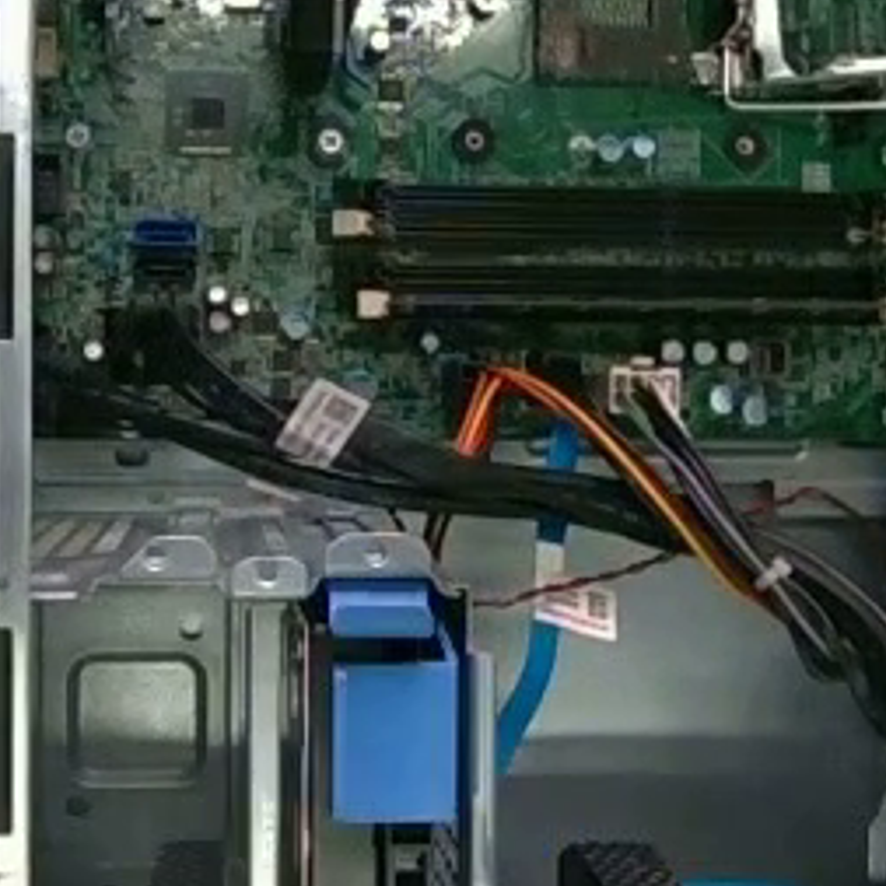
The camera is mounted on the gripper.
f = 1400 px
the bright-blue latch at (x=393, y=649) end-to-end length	4.0 cm
